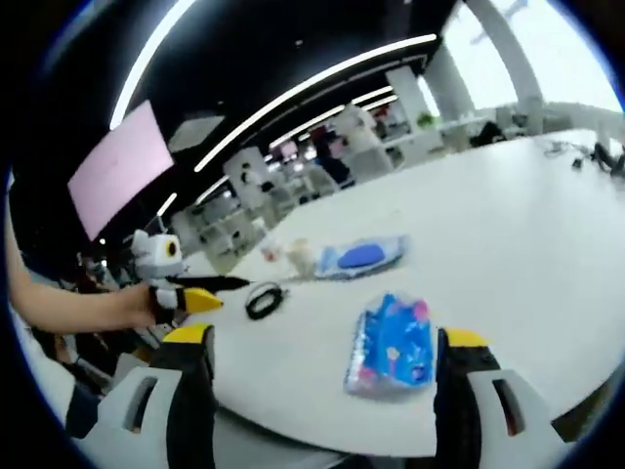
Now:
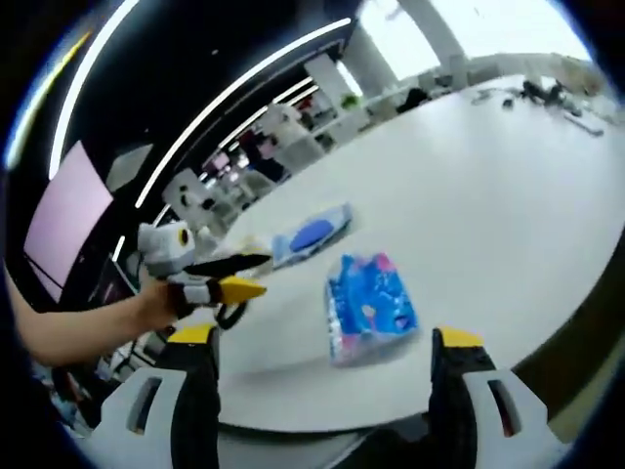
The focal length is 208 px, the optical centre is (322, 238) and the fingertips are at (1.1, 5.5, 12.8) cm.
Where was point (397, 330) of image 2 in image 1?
[411, 380]
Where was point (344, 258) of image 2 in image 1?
[386, 296]
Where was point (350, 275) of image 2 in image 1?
[387, 314]
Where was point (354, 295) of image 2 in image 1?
[384, 334]
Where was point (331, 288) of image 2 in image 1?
[366, 319]
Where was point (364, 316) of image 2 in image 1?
[387, 357]
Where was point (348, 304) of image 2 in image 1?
[376, 341]
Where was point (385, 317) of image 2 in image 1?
[405, 363]
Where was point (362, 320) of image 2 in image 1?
[383, 361]
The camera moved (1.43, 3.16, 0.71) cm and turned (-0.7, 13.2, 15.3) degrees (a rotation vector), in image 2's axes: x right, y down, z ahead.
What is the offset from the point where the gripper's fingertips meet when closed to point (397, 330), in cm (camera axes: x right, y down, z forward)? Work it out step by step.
Same point in image 1: (411, 380)
Lens distortion: too large to triangulate
Depth ≈ 18.9 cm
Right of the camera ≈ 7.7 cm
Down from the camera ≈ 9.5 cm
From the fingertips = (right, down, depth) - fingertips = (7.7, 9.5, 18.9) - (1.1, 5.5, 12.8) = (6.6, 4.0, 6.1) cm
Is that point where the fingertips would close? no
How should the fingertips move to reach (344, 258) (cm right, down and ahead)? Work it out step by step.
Same point in image 1: (386, 296)
Lens distortion: too large to triangulate
Depth ≈ 28.4 cm
Right of the camera = (x - centre x) · depth / focal length = (344 - 322) · 28.4 / 208 = 3.0 cm
Down from the camera = (y - centre y) · depth / focal length = (258 - 238) · 28.4 / 208 = 2.7 cm
From the fingertips = (right, down, depth) - fingertips = (3.0, 2.7, 28.4) - (1.1, 5.5, 12.8) = (1.9, -2.8, 15.6) cm
Is that point where the fingertips would close? no
